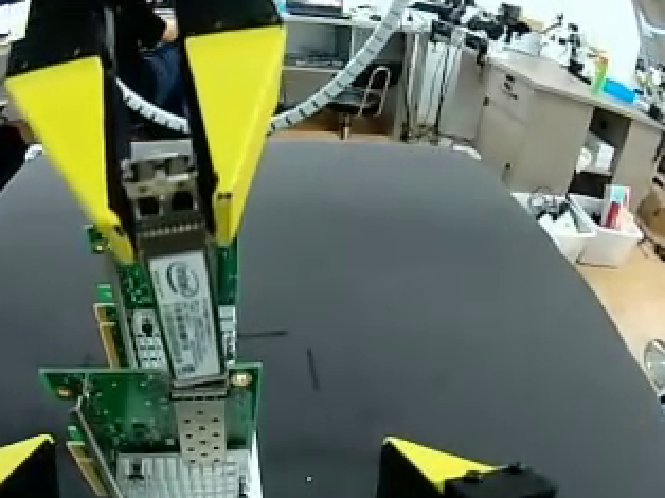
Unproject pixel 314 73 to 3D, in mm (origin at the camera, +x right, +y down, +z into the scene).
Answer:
(-64, -1042, 2517)

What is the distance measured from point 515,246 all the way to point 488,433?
266mm

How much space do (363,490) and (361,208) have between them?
1.061 ft

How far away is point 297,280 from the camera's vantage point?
39.0cm

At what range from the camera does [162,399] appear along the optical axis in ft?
0.40

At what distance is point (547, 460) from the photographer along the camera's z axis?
27.5cm

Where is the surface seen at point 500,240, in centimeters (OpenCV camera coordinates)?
(20.2, -1.2, 50.4)

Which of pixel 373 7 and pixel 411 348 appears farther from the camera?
pixel 373 7

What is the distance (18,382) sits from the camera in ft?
0.81

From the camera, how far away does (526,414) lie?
0.31 m

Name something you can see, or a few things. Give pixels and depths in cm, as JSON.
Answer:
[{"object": "port", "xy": [202, 429], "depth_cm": 12.2}, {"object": "module", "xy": [157, 179], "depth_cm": 7.7}]

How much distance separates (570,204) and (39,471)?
2270 mm

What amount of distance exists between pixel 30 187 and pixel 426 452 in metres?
0.56

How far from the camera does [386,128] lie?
285.1 cm

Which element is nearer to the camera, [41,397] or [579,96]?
[41,397]

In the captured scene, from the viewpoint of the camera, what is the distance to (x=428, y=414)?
11.67 inches

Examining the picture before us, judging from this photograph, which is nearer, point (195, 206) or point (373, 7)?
point (195, 206)

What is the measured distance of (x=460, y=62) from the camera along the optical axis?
7.041 feet
